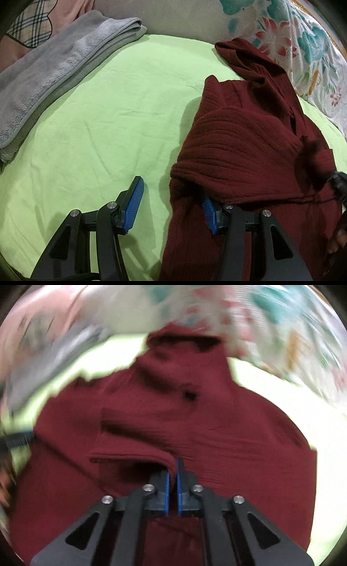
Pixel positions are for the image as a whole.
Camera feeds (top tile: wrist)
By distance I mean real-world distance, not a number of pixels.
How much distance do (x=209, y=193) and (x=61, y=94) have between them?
265mm

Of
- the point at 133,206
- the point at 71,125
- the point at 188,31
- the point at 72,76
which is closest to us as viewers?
the point at 133,206

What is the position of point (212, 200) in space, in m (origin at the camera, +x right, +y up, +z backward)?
(0.029, -0.038, -0.085)

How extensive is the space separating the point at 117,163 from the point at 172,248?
9.3cm

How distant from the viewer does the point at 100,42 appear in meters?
0.185

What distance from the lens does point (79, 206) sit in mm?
94

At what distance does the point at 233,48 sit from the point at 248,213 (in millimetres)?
357

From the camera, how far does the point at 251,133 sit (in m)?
0.096

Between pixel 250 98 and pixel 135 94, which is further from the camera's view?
pixel 250 98

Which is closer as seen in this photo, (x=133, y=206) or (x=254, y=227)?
(x=254, y=227)

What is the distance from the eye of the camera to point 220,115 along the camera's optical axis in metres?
0.108

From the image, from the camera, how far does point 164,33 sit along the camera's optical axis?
29.4 centimetres

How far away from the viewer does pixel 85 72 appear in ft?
0.641

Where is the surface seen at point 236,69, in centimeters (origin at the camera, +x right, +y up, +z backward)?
(14.8, 17.1, -24.0)

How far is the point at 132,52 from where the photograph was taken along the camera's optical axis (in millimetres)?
233

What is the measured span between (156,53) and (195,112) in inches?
6.87

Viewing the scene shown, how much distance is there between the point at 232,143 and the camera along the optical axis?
0.309ft
